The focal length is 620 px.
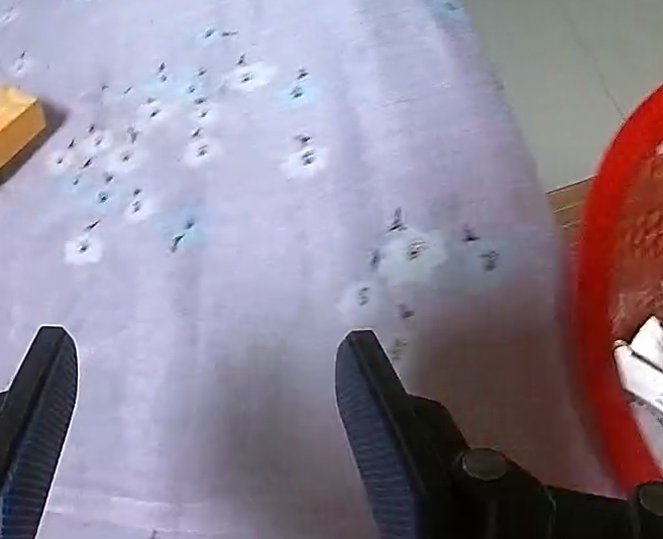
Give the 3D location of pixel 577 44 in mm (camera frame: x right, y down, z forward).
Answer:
(597, -492, 1303)

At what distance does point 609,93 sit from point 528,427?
1239 mm

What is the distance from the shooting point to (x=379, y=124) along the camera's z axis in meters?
0.261

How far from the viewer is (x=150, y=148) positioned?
294mm

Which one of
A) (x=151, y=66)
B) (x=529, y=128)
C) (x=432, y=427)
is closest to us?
(x=432, y=427)

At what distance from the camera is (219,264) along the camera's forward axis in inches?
9.61

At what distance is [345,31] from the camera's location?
304 mm

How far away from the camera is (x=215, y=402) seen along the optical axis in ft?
0.693

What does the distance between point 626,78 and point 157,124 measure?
123.4cm

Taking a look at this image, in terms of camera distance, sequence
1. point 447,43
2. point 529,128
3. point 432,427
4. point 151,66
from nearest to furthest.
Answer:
point 432,427, point 447,43, point 151,66, point 529,128

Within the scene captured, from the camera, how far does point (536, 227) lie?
0.217 m

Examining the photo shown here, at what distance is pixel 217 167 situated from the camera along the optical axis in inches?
10.81

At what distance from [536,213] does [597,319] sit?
0.065 metres

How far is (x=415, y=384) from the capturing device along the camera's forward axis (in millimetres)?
195

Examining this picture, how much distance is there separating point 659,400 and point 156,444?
180 millimetres

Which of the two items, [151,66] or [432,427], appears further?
[151,66]

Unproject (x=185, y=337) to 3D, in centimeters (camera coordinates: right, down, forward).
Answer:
(-5.4, 2.6, 22.9)

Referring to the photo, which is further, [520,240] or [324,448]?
[520,240]

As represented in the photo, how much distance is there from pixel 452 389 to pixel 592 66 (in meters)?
1.297

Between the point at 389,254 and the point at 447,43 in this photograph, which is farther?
the point at 447,43

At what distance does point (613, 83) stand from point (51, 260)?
128.1cm

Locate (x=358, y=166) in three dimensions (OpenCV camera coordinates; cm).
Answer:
(1.2, -4.2, 25.3)

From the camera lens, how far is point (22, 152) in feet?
1.050
